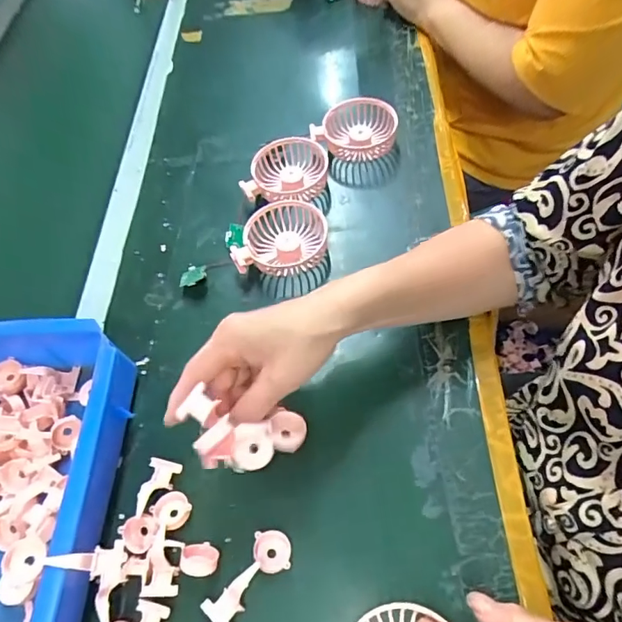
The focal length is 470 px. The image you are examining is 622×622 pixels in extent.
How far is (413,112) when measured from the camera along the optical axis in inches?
24.35

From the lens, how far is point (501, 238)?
1.264ft

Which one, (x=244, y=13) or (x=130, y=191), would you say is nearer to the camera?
(x=130, y=191)

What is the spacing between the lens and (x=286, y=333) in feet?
1.09

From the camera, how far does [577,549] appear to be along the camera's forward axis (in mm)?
333

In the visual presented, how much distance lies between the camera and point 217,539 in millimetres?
387

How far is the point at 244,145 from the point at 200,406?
79.3 cm

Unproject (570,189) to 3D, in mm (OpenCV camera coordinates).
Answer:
(183, -85, 332)

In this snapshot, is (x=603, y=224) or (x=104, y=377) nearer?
(x=603, y=224)

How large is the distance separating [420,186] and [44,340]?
42.9 centimetres

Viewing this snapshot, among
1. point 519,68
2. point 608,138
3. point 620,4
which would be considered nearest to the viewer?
point 608,138

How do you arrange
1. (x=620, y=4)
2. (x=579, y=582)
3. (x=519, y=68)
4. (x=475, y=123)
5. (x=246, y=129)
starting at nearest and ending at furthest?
(x=579, y=582), (x=620, y=4), (x=519, y=68), (x=475, y=123), (x=246, y=129)

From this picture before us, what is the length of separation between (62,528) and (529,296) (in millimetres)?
439

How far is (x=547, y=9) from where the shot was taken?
0.53 m

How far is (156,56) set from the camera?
817mm

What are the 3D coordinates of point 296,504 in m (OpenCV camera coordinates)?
(-0.012, 0.166, 0.406)

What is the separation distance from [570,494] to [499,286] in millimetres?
164

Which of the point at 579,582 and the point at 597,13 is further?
the point at 597,13

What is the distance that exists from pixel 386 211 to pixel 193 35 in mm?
465

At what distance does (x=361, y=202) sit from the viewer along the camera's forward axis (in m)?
0.55

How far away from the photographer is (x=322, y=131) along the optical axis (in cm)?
57.1

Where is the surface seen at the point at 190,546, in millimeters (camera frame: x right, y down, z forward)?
(-96, 188, 377)

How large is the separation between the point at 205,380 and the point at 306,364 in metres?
0.07
